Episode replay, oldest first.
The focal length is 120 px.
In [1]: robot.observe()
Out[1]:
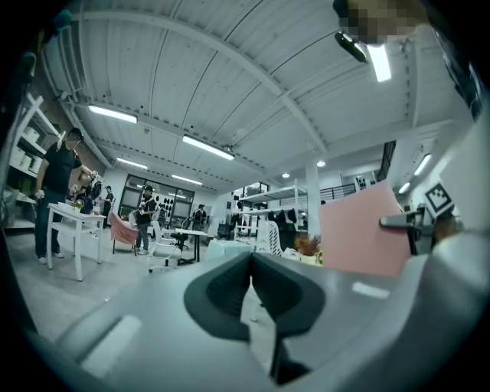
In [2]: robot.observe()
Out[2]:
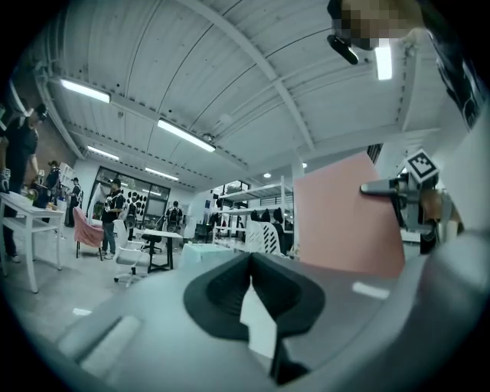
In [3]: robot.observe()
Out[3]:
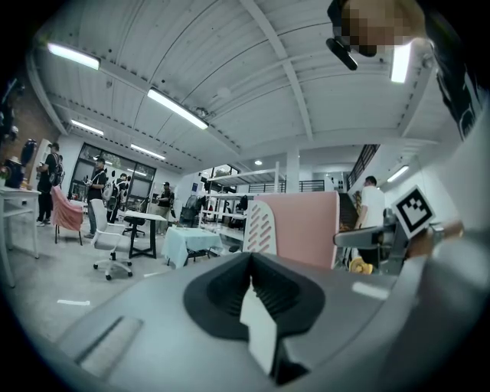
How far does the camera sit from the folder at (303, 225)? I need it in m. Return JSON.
{"estimate_m": 0.25}
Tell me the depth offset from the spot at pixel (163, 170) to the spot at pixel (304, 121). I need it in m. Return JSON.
{"estimate_m": -2.71}
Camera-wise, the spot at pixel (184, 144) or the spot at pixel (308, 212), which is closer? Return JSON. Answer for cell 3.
{"estimate": "spot at pixel (308, 212)"}
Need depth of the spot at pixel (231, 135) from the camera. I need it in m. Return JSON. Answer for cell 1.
{"estimate_m": 2.38}
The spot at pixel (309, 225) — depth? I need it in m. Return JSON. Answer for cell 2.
{"estimate_m": 0.28}
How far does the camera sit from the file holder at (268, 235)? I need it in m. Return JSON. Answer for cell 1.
{"estimate_m": 0.64}
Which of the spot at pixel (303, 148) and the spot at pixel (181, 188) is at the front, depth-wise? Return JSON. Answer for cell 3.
{"estimate": "spot at pixel (303, 148)"}
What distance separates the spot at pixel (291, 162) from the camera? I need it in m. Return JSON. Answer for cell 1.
{"estimate_m": 2.99}
